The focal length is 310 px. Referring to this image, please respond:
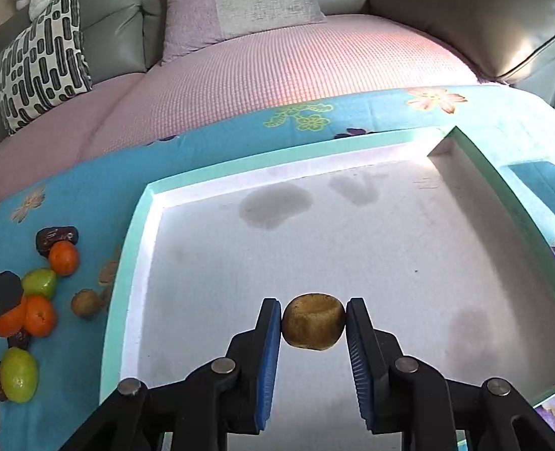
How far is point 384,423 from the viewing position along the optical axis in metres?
0.06

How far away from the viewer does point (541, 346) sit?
131mm

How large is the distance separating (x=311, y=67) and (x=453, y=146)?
0.28 m

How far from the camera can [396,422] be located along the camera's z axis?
0.204ft

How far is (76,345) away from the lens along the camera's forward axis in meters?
0.21

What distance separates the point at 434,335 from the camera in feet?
0.53

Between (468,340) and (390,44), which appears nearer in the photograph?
(468,340)

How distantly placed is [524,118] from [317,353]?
367 millimetres

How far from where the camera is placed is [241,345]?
9.1 centimetres

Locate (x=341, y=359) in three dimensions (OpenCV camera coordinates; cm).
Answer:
(3.6, 7.9, 16.7)

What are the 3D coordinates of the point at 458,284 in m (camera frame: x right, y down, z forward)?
(0.119, 0.039, 0.177)

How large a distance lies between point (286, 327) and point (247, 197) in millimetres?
170

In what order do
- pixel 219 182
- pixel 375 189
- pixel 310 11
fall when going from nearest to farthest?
1. pixel 375 189
2. pixel 219 182
3. pixel 310 11

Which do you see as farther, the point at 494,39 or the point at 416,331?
the point at 494,39

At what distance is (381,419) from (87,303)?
24.1 centimetres

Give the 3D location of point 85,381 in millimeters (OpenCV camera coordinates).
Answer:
(-154, 119, 184)

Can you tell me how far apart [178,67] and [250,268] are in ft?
1.83

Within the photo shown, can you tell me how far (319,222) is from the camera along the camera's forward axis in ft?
0.78

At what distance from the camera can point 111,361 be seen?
0.17 m

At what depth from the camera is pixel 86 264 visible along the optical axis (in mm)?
269

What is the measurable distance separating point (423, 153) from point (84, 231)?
366 mm

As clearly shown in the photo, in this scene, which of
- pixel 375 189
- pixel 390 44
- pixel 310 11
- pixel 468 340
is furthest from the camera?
pixel 310 11

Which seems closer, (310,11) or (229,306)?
(229,306)
